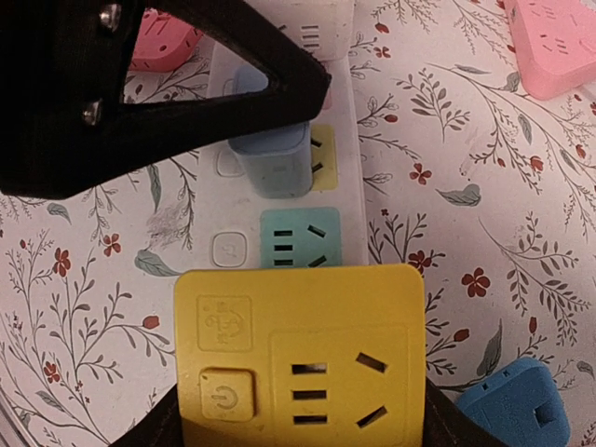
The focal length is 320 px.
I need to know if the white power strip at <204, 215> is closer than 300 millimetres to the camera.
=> Yes.
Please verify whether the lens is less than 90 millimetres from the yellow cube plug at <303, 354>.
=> Yes.
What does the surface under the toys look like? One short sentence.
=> It's a pale surface printed with red flowers, thin stems and grey leaves.
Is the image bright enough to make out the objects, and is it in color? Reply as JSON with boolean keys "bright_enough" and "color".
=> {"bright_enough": true, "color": true}
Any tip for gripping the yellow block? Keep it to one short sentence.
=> Grip it squarely by two opposite sides and keep it level so it doesn't twist in the jaws.
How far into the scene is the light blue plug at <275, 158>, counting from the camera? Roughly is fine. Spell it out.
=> One hundred millimetres.
